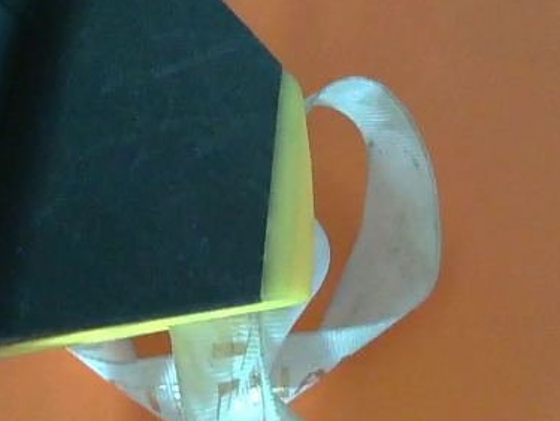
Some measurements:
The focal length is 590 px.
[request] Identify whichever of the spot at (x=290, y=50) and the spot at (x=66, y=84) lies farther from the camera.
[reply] spot at (x=290, y=50)
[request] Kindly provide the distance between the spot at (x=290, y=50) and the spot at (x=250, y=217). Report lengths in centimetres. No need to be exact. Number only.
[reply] 10
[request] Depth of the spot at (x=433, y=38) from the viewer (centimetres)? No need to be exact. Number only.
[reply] 16
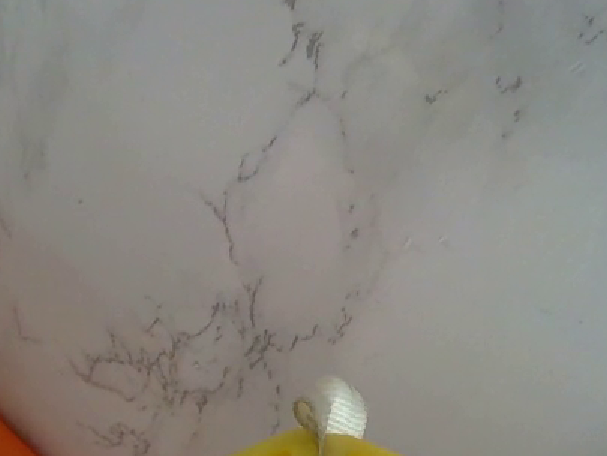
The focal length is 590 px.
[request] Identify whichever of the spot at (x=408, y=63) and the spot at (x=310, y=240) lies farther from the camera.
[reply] spot at (x=310, y=240)
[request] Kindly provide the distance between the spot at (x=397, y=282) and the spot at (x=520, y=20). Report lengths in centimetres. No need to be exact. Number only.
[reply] 6
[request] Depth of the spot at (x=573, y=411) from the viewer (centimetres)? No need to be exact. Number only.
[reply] 12
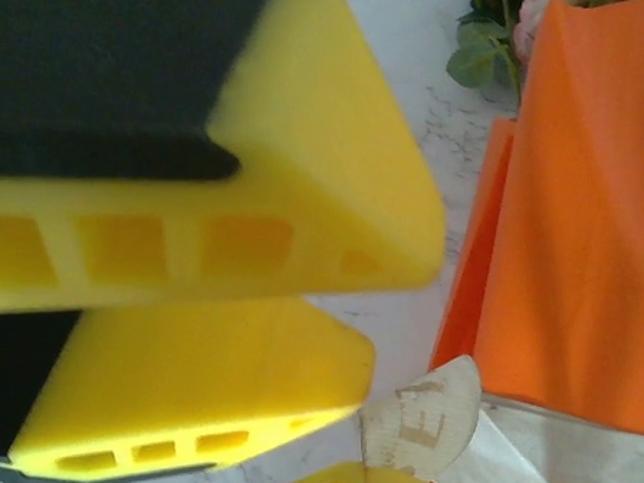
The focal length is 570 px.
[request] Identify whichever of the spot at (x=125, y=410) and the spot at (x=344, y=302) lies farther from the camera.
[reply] spot at (x=344, y=302)
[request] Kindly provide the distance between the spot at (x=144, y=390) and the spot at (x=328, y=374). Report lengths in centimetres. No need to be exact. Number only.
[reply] 3
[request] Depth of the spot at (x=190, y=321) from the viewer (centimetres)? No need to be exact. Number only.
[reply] 11
